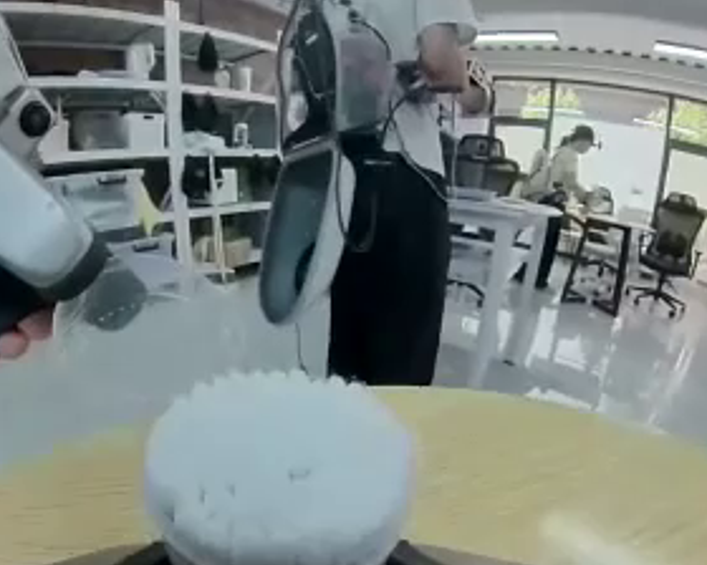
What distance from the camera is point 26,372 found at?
137.9 centimetres

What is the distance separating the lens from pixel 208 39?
88.97 inches

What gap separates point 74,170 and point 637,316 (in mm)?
4305

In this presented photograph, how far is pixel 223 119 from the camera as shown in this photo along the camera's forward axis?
2668mm

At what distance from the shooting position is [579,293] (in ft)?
10.605

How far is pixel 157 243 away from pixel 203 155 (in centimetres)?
69.5

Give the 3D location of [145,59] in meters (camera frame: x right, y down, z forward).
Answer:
(-1.211, -1.431, 2.040)

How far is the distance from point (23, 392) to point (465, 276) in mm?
1875

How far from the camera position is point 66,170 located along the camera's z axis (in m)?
1.828

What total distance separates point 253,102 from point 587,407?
2.896 meters

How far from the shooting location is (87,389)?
1322 mm

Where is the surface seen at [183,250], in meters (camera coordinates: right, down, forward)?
(-1.156, -0.245, 2.476)

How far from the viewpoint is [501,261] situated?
119.4 cm

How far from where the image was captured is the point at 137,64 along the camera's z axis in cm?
202.4
